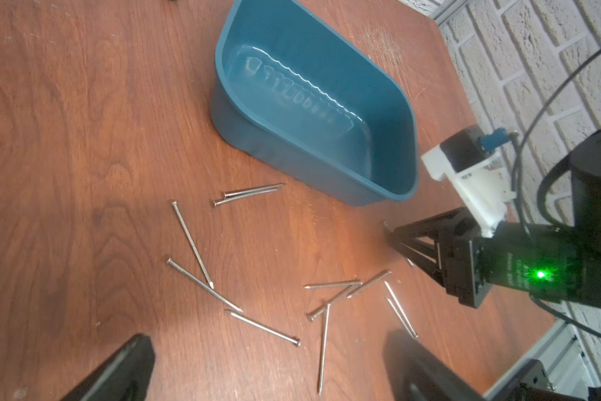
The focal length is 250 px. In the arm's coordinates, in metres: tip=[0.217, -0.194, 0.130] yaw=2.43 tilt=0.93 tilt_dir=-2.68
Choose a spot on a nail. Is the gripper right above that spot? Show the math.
Nail: pixel (204, 271)
Going straight down, the gripper lands at: (200, 317)
Error right in the picture: about 0.000 m
Error up in the picture: about 0.033 m
Picture right, in the arm's axes = (cos(yaw), sin(yaw)) = (cos(2.43), sin(2.43)) = (-0.757, 0.653)
Picture up, in the arm's axes = (-sin(yaw), cos(yaw)) = (-0.653, -0.757)
Move = error right * picture right + error up * picture up = 0.000 * (-0.757, 0.653) + 0.033 * (-0.653, -0.757) = (-0.022, -0.025) m
Target = tip + move = (0.217, -0.194) + (-0.022, -0.025) = (0.195, -0.219) m
Length of the move = sqrt((-0.022)^2 + (-0.025)^2) = 0.033 m
Lined up (within 0.02 m)? 0.033 >= 0.02, so no
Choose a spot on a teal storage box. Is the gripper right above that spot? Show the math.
Teal storage box: pixel (307, 106)
Going straight down, the gripper lands at: (200, 317)
Error right in the picture: about 0.113 m
Error up in the picture: about 0.229 m
Picture right, in the arm's axes = (cos(yaw), sin(yaw)) = (cos(2.43), sin(2.43)) = (-0.757, 0.653)
Picture up, in the arm's axes = (-sin(yaw), cos(yaw)) = (-0.653, -0.757)
Move = error right * picture right + error up * picture up = 0.113 * (-0.757, 0.653) + 0.229 * (-0.653, -0.757) = (-0.235, -0.100) m
Target = tip + move = (0.217, -0.194) + (-0.235, -0.100) = (-0.018, -0.294) m
Length of the move = sqrt((-0.235)^2 + (-0.100)^2) = 0.255 m
Lined up (within 0.02 m)? 0.255 >= 0.02, so no
